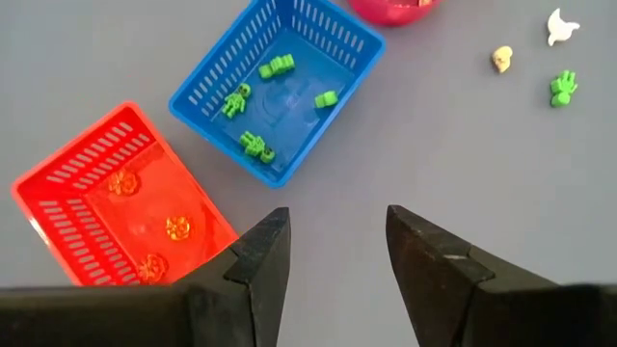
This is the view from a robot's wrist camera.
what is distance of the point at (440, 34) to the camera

Close to 31.7 centimetres.

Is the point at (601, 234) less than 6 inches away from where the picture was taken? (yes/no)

no

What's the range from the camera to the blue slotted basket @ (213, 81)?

It's roughly 27.0 centimetres from the lens.

